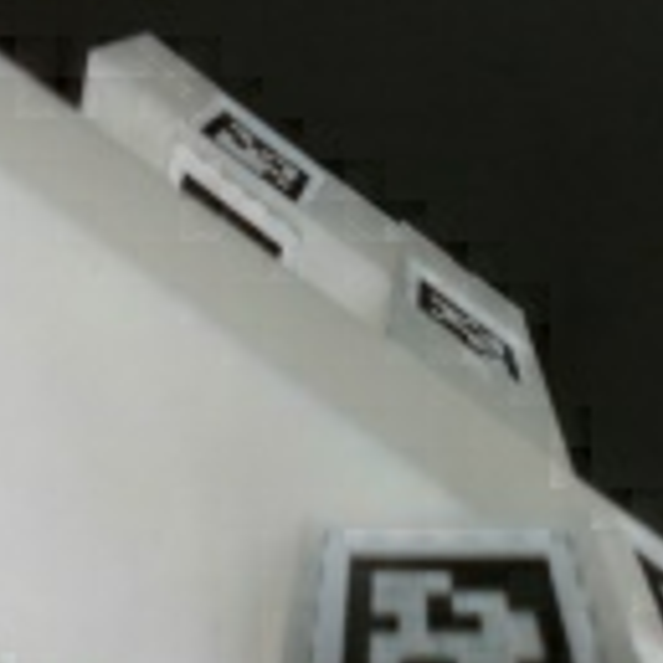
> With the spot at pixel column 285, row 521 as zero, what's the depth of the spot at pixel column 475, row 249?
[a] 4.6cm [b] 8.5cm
[b] 8.5cm
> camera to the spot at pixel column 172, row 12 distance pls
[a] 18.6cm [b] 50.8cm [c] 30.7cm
[a] 18.6cm
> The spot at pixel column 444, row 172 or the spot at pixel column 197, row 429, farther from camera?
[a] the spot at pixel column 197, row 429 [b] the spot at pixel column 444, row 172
[b] the spot at pixel column 444, row 172
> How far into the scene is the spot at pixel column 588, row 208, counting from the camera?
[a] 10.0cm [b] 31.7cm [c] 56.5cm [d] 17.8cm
[d] 17.8cm
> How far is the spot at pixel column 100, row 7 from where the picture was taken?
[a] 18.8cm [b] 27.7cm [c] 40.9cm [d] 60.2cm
[a] 18.8cm
